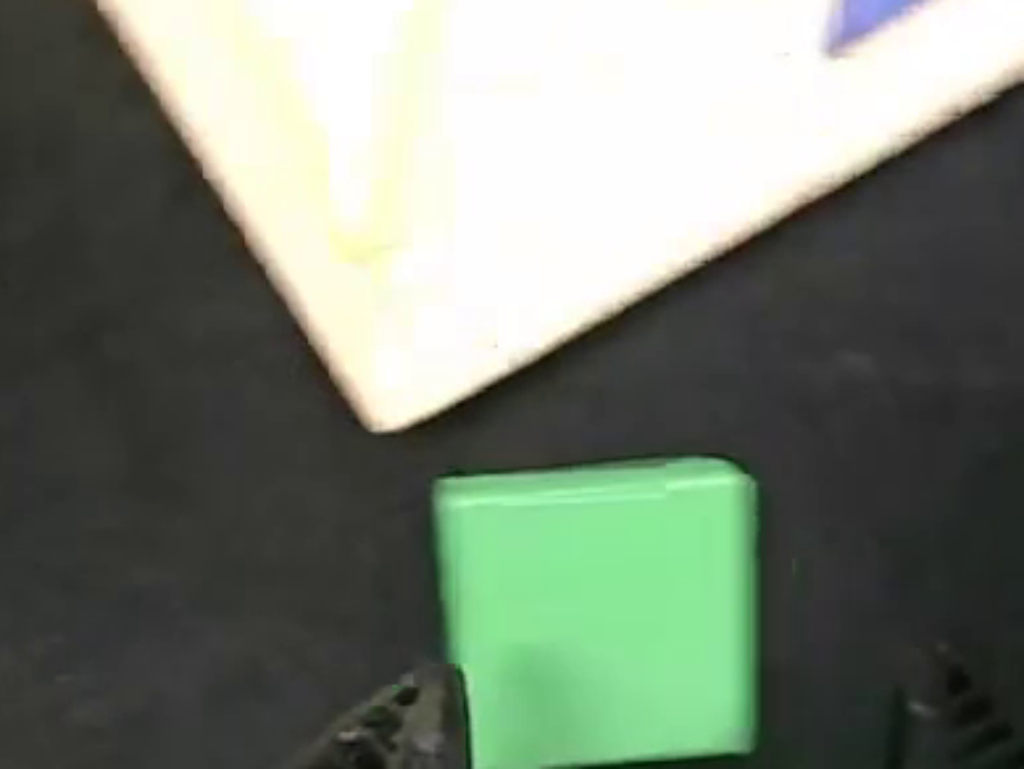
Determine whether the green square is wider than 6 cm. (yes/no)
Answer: No
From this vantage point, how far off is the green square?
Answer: 13.9 cm
